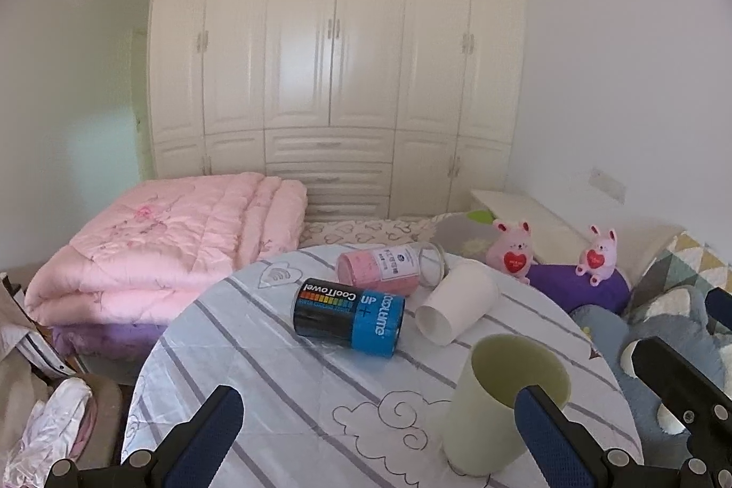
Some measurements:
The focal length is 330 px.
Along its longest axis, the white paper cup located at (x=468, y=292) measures 10.9 centimeters.
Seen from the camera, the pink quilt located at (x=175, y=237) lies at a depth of 88.6 centimeters.
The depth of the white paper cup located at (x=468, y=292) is 35.6 centimeters.
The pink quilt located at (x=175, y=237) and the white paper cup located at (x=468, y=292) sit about 92.4 centimeters from each other.
